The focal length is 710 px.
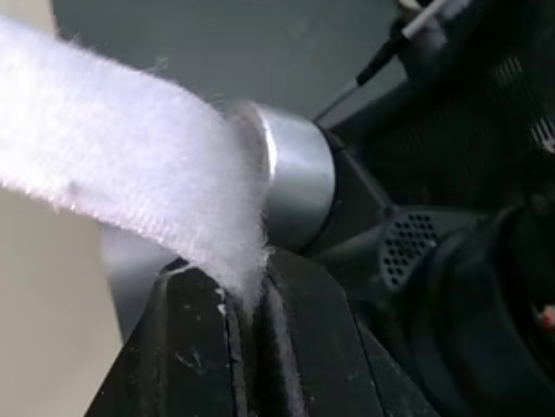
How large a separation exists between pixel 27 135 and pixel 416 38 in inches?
19.46

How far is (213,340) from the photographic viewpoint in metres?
0.07

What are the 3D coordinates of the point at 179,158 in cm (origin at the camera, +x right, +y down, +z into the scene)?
(-1.2, -0.6, 8.6)

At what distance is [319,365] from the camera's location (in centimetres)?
7.0

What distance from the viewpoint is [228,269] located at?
0.272 ft

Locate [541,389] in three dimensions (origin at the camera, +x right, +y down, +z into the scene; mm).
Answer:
(71, 49, 202)

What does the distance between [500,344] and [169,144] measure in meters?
0.15

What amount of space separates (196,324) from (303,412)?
0.01m

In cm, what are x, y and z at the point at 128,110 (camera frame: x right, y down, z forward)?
(-1.9, -1.2, 8.8)

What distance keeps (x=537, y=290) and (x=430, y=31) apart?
0.36 metres

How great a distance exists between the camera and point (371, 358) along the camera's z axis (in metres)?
0.07

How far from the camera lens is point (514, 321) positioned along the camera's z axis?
0.682 ft

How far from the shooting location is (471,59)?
49.6 centimetres

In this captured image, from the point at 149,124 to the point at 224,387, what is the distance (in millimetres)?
37

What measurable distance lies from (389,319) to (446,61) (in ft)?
1.01

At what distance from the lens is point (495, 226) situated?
0.734ft

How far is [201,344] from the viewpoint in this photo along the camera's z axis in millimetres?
70

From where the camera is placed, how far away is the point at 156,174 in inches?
3.31
